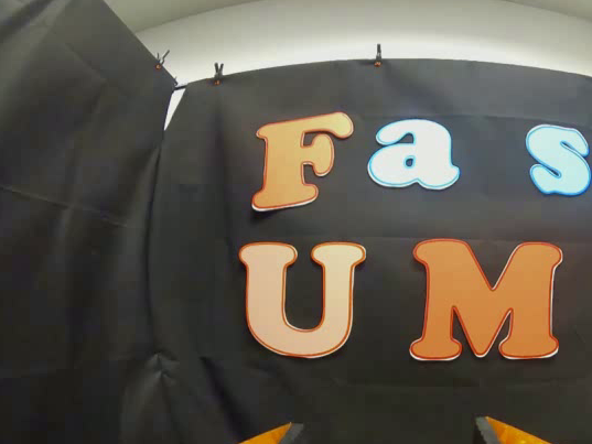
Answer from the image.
The surface at column 453, row 173 has a depth from the camera of 33.3 in.
Measured from the camera, the surface at column 350, row 43 is 46.4 in away.
Between the surface at column 326, row 364 and the surface at column 163, row 75, the more distant from the lens is the surface at column 163, row 75.
The distance separating the surface at column 473, row 171 and the surface at column 350, row 43 is roughly 30.2 in.
In the comparison between the surface at column 304, row 43 and the surface at column 473, row 171, the closer to the camera is the surface at column 473, row 171.
distance from the surface at column 453, row 173 to the surface at column 419, row 1 is roughly 39.8 in
The depth of the surface at column 419, row 1 is 46.3 in.
